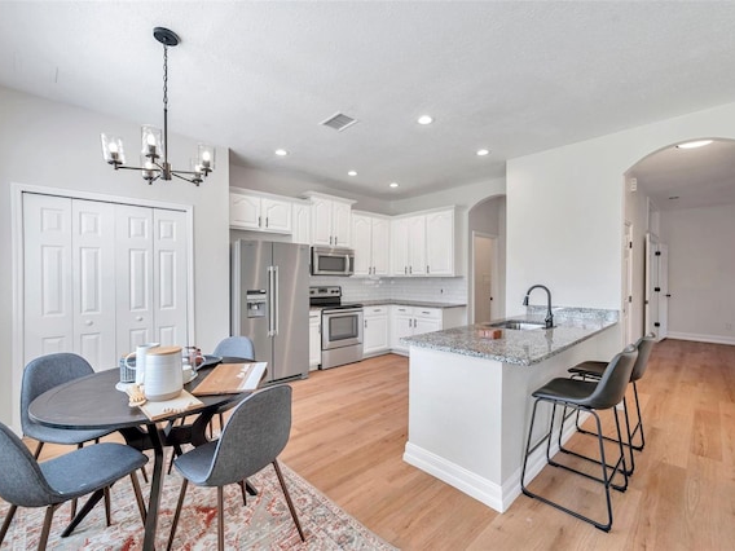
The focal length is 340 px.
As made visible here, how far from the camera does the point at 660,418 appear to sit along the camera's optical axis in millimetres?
3003

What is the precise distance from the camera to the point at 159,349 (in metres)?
1.70

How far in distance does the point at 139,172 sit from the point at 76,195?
517 millimetres

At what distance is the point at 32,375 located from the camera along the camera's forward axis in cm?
204

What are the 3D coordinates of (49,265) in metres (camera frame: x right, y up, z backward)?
(-2.58, 0.08, -2.86)

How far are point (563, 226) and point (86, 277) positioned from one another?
4579 millimetres

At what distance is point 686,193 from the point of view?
5322 millimetres

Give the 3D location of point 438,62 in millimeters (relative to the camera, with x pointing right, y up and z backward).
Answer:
(469, 1399, -2221)

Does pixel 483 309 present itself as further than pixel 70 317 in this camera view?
Yes

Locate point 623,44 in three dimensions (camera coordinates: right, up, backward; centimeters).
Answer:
(155, 140, -200)

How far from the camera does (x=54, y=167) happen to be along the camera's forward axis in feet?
9.44

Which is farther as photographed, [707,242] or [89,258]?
[707,242]

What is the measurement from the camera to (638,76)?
232 centimetres

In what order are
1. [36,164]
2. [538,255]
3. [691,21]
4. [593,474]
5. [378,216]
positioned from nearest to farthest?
[691,21] < [593,474] < [36,164] < [538,255] < [378,216]

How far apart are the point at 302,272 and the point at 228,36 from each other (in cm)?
271

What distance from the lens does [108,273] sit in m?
3.11

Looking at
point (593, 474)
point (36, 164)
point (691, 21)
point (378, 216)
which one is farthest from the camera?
point (378, 216)

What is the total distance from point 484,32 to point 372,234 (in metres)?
3.88

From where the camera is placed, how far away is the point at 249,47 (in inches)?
83.5

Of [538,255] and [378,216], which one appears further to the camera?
[378,216]

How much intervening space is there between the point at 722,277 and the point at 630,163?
532 centimetres

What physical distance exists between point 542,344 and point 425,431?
972mm

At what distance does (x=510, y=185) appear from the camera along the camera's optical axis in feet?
13.2
